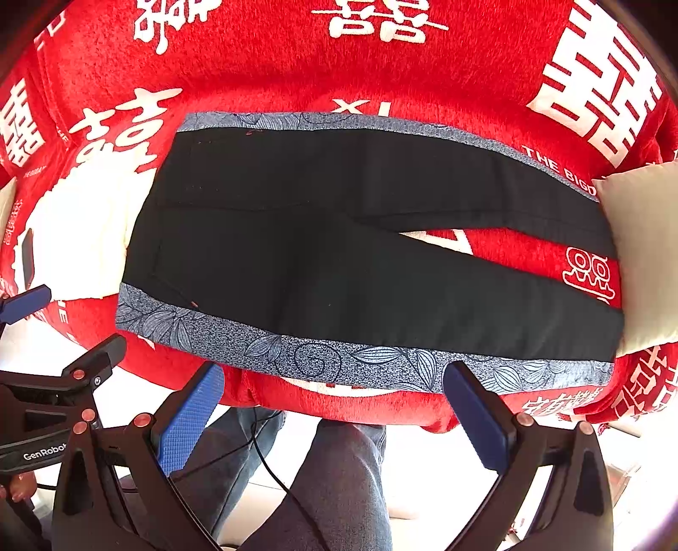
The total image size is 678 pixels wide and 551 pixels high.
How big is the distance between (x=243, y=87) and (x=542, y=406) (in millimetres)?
759

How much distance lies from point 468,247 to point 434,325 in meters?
0.116

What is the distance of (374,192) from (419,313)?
0.524 ft

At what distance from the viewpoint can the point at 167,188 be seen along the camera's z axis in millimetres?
320

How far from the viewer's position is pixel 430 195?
0.312 m

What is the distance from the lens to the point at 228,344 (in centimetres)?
29.5

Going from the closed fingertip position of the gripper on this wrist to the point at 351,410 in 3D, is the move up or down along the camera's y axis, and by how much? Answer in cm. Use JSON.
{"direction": "down", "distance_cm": 11.7}

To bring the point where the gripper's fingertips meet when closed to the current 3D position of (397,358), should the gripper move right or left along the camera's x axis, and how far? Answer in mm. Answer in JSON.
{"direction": "right", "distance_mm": 73}

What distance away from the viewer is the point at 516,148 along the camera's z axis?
1.073 feet

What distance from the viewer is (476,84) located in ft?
0.924

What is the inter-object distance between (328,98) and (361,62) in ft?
0.302

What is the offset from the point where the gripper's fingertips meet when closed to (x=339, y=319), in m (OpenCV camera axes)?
(0.007, 0.000, 0.162)

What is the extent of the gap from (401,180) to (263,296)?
0.229 meters

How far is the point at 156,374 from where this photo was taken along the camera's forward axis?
0.312m

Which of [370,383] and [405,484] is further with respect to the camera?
[405,484]

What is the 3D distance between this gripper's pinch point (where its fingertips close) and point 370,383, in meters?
0.182

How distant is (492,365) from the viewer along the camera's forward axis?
0.276m

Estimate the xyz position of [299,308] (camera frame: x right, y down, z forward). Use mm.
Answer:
(-37, 25, 298)

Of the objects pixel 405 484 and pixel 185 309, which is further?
pixel 405 484

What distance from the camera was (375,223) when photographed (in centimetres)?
31.2

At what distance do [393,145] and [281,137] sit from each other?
0.160 m

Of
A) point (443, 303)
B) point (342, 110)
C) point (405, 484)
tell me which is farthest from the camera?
point (405, 484)

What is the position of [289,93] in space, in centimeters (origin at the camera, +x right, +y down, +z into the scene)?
(-7.6, -34.2, 36.9)

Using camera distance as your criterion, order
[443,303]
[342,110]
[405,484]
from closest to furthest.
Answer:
1. [443,303]
2. [342,110]
3. [405,484]

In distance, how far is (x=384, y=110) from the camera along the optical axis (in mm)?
347

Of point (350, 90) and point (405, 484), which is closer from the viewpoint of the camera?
point (350, 90)

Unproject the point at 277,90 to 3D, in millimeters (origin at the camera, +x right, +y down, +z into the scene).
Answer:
(-97, -352, 366)
